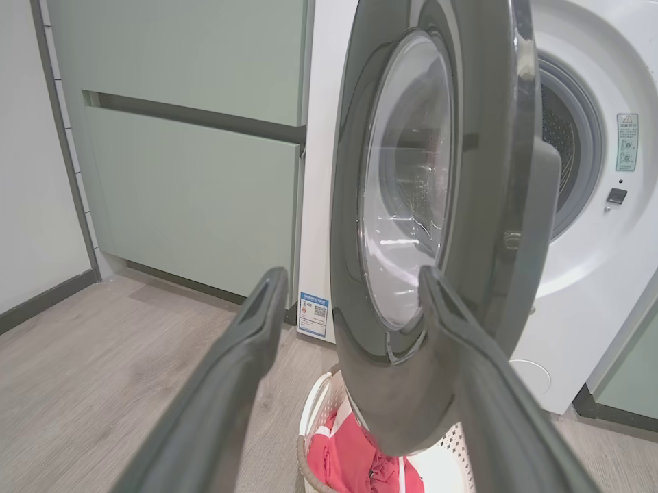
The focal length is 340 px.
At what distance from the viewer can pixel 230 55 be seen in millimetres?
573

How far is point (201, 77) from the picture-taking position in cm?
61.4

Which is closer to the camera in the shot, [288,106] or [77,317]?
[288,106]

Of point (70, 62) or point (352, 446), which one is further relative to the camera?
point (70, 62)

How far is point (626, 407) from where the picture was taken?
58.6cm

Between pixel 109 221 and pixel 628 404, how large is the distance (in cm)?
123.0

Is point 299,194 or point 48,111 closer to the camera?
point 299,194

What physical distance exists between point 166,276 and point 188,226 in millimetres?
300

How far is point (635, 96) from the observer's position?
1.276ft

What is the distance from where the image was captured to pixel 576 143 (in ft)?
1.452

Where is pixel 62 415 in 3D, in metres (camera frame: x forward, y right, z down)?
(0.648, -0.483, 0.307)

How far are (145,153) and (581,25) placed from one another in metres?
0.804

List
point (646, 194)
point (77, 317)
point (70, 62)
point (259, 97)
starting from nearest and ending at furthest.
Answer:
point (646, 194) < point (259, 97) < point (70, 62) < point (77, 317)

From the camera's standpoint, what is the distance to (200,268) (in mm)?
854

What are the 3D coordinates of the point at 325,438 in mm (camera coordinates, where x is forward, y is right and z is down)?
(505, -4, 283)

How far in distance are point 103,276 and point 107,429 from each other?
1.709 feet

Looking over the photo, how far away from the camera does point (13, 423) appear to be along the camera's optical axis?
624 millimetres

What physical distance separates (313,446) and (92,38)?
837 mm

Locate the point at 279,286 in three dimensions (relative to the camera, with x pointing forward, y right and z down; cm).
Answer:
(10.1, -1.4, 1.2)

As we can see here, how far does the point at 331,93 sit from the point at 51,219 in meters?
0.752

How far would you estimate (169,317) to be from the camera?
901 millimetres

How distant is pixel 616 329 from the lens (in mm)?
523

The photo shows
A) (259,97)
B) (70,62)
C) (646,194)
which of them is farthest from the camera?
(70,62)
